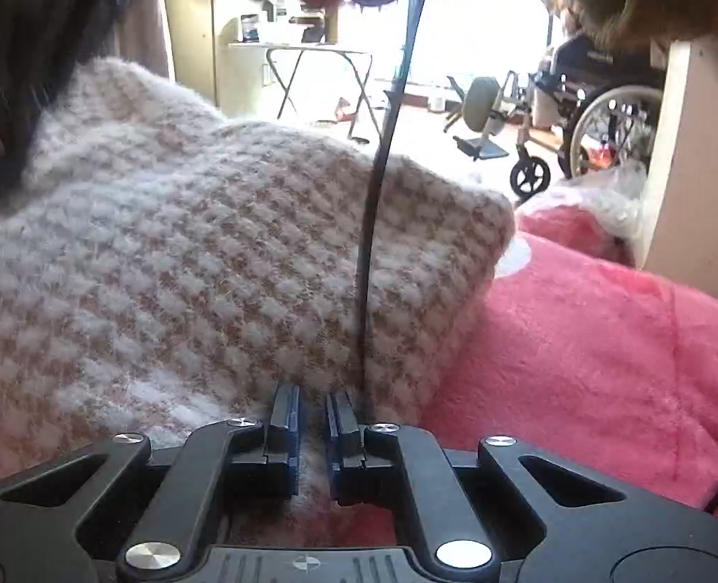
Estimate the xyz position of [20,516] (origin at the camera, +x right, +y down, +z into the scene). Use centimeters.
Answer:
(-4.8, 3.3, 5.9)

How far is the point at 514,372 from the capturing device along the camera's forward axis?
0.760 ft

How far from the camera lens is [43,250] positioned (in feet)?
0.53

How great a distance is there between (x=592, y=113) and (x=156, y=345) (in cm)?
160.1

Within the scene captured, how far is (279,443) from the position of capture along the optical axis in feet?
0.36

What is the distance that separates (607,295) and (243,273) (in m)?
0.22

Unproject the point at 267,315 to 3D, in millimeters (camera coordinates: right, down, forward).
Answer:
(-29, 8, 164)

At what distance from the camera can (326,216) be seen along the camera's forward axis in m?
0.20

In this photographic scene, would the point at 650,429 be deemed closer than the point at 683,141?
Yes

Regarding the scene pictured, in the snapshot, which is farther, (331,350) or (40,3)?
(331,350)

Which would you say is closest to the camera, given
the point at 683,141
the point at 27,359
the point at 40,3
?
the point at 40,3

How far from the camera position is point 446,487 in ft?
0.26

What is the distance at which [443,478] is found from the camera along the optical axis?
84 millimetres

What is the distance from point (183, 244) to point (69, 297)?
4.3 centimetres

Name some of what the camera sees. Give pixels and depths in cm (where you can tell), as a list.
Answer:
- wheelchair (587, 114): 144.2 cm
- black cable (369, 212)
- folded beige-and-white houndstooth sweater (181, 269): 16.7 cm
- pink flowered bedspread (622, 353): 24.3 cm

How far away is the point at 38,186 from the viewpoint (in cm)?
18.2

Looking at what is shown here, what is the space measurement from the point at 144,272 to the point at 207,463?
0.10 m

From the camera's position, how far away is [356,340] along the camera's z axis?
0.547ft
